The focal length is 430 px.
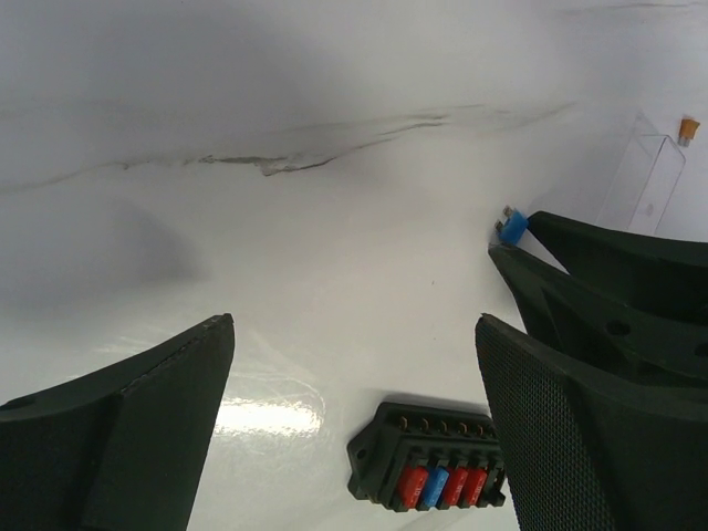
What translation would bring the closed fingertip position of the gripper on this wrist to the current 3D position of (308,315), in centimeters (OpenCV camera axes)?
(-1.4, 0.4, 4.6)

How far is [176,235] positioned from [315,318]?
0.233 ft

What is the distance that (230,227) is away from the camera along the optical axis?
16.8cm

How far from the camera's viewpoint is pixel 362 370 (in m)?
0.22

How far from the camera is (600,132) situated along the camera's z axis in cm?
27.3

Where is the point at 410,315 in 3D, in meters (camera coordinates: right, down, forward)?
(0.030, 0.025, 0.227)

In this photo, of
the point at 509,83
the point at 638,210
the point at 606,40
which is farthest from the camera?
the point at 638,210

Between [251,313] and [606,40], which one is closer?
[251,313]

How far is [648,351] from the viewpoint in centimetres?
16.8

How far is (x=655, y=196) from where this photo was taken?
28.8cm

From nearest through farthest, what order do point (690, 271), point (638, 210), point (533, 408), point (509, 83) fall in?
point (533, 408) < point (690, 271) < point (509, 83) < point (638, 210)

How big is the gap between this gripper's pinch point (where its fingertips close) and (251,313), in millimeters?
48

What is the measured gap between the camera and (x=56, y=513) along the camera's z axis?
0.225ft

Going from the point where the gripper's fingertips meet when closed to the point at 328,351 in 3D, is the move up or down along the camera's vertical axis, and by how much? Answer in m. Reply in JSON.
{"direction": "down", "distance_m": 0.022}

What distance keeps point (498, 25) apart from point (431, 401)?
20.2 cm

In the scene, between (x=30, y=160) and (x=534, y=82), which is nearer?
(x=30, y=160)

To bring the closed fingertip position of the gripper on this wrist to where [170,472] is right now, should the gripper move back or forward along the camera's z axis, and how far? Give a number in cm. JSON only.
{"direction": "back", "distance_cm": 4.7}

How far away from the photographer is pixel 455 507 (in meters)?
0.29

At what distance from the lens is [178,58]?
14.6cm

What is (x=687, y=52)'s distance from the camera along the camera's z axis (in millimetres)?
303

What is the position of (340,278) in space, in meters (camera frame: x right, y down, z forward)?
(-0.006, 0.005, 0.199)

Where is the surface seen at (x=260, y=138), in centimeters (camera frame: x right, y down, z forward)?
(-3.6, -4.9, 16.6)

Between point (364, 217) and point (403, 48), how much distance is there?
7.6 centimetres

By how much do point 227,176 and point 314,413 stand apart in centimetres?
11.8

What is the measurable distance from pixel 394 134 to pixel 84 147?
0.400 feet

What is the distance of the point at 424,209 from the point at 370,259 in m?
0.04

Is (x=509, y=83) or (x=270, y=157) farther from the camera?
(x=509, y=83)
